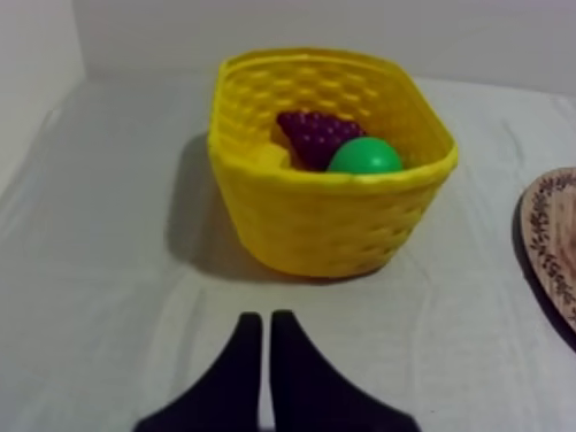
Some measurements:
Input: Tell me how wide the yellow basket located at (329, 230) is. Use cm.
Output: About 17.9 centimetres, judging by the image.
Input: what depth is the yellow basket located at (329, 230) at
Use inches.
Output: Looks like 12.6 inches.
